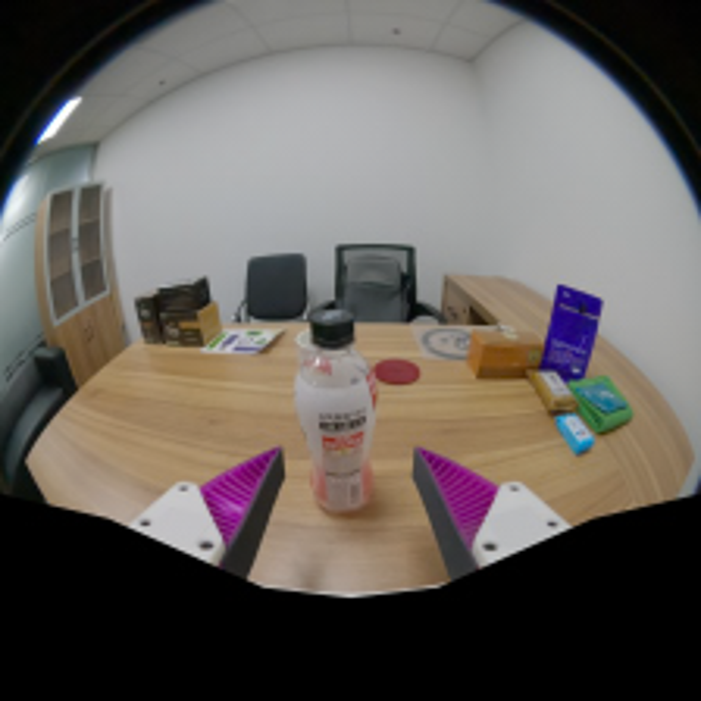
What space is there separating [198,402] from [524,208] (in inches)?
66.27

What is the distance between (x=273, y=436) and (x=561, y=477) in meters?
0.413

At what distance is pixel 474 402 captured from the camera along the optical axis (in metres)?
0.420

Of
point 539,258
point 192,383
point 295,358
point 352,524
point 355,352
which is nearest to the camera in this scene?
point 355,352

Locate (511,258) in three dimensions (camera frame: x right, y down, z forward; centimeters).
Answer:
(97.7, -55.6, 138.7)

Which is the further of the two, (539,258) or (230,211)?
(230,211)

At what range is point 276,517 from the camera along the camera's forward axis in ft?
0.811

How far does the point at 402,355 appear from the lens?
578mm

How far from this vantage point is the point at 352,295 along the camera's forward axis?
4.224 feet

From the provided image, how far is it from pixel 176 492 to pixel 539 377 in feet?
1.788

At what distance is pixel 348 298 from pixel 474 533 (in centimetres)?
126.1

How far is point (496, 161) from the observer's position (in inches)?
50.93

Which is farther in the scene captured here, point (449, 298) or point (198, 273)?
point (198, 273)

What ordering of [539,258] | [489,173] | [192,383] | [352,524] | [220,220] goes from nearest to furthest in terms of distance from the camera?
[352,524]
[192,383]
[539,258]
[489,173]
[220,220]

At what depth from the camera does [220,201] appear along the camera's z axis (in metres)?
1.564

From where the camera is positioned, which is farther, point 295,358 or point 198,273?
point 198,273

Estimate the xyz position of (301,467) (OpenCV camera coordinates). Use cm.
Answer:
(-6.1, 14.7, 31.5)

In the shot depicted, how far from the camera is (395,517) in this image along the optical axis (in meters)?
0.248

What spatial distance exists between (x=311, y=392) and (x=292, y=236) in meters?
1.722

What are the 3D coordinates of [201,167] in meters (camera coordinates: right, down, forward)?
(-1.093, -1.336, 1.431)

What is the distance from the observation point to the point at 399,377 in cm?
49.7

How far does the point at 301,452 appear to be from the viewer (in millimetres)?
339

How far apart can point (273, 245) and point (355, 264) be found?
750 mm
